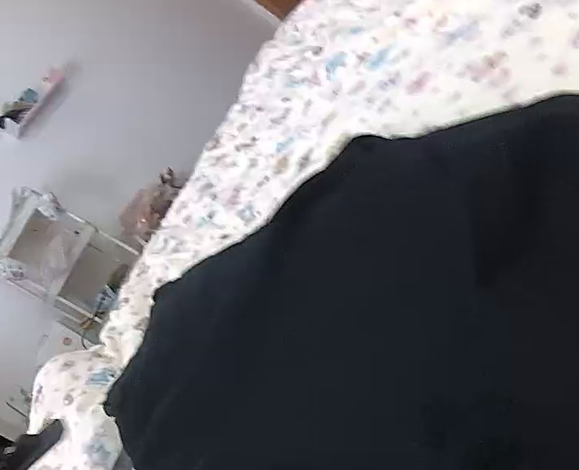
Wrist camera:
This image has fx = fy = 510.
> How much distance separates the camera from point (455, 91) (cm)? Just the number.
32.8
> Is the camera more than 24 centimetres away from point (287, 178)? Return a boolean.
True
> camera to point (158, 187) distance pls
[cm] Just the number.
239.3
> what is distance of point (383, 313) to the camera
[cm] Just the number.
21.6
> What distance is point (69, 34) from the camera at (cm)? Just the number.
258.6
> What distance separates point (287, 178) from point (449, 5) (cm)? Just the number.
24.8
